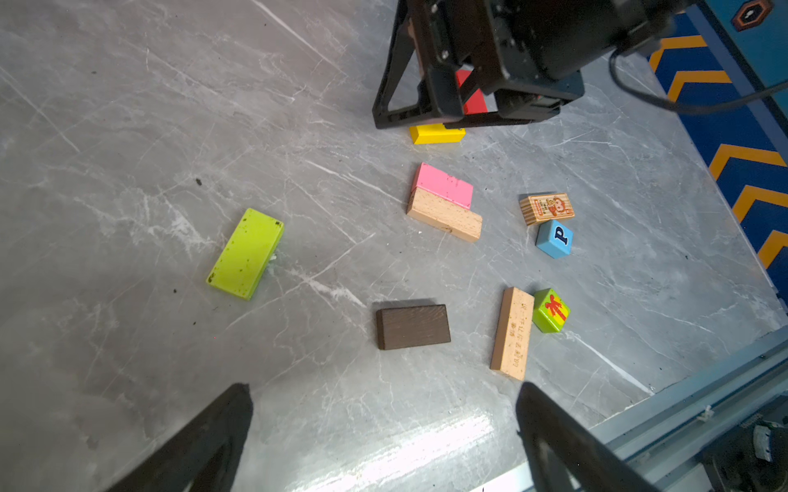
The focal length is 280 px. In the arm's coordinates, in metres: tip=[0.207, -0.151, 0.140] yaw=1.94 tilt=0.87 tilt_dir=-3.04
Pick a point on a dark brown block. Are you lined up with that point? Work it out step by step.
Dark brown block: at (408, 326)
Going straight down, the gripper lands at: (330, 375)
Gap right in the image ≈ 0.059 m
Gap up in the image ≈ 0.033 m
Image right, in the arm's axes = (cos(yaw), sin(yaw)) = (cos(1.94), sin(1.94)) = (-0.361, 0.933)
Image up, in the arm's axes = (-sin(yaw), cos(yaw)) = (-0.933, -0.361)
Move = gap right · image right + gap up · image up = 0.059 · (-0.361, 0.933) + 0.033 · (-0.933, -0.361) = (-0.052, 0.043) m
New position = tip + move = (0.207, -0.151) + (-0.052, 0.043) = (0.155, -0.108) m
Distance to move = √((-0.052)² + 0.043²) = 0.067 m
Lined up (within 0.02 m)? 0.067 ≥ 0.02, so no
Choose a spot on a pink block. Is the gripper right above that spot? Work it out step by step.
Pink block: at (431, 180)
Going straight down, the gripper lands at: (330, 375)
Gap right in the image ≈ 0.087 m
Gap up in the image ≈ 0.166 m
Image right, in the arm's axes = (cos(yaw), sin(yaw)) = (cos(1.94), sin(1.94)) = (-0.361, 0.933)
Image up, in the arm's axes = (-sin(yaw), cos(yaw)) = (-0.933, -0.361)
Move = gap right · image right + gap up · image up = 0.087 · (-0.361, 0.933) + 0.166 · (-0.933, -0.361) = (-0.186, 0.021) m
New position = tip + move = (0.207, -0.151) + (-0.186, 0.021) = (0.021, -0.130) m
Distance to move = √((-0.186)² + 0.021²) = 0.187 m
Lined up (within 0.02 m)? 0.187 ≥ 0.02, so no
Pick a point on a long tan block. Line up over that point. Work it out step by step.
Long tan block: at (431, 209)
Going straight down, the gripper lands at: (330, 375)
Gap right in the image ≈ 0.086 m
Gap up in the image ≈ 0.135 m
Image right, in the arm's axes = (cos(yaw), sin(yaw)) = (cos(1.94), sin(1.94)) = (-0.361, 0.933)
Image up, in the arm's axes = (-sin(yaw), cos(yaw)) = (-0.933, -0.361)
Move = gap right · image right + gap up · image up = 0.086 · (-0.361, 0.933) + 0.135 · (-0.933, -0.361) = (-0.157, 0.032) m
New position = tip + move = (0.207, -0.151) + (-0.157, 0.032) = (0.050, -0.119) m
Distance to move = √((-0.157)² + 0.032²) = 0.160 m
Already lined up (within 0.02 m)? 0.160 ≥ 0.02, so no
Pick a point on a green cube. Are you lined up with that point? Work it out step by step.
Green cube: at (242, 262)
Going straight down, the gripper lands at: (330, 375)
Gap right in the image ≈ -0.070 m
Gap up in the image ≈ 0.073 m
Image right, in the arm's axes = (cos(yaw), sin(yaw)) = (cos(1.94), sin(1.94)) = (-0.361, 0.933)
Image up, in the arm's axes = (-sin(yaw), cos(yaw)) = (-0.933, -0.361)
Move = gap right · image right + gap up · image up = -0.070 · (-0.361, 0.933) + 0.073 · (-0.933, -0.361) = (-0.043, -0.092) m
New position = tip + move = (0.207, -0.151) + (-0.043, -0.092) = (0.164, -0.243) m
Distance to move = √((-0.043)² + (-0.092)²) = 0.102 m
Lined up (within 0.02 m)? 0.102 ≥ 0.02, so no
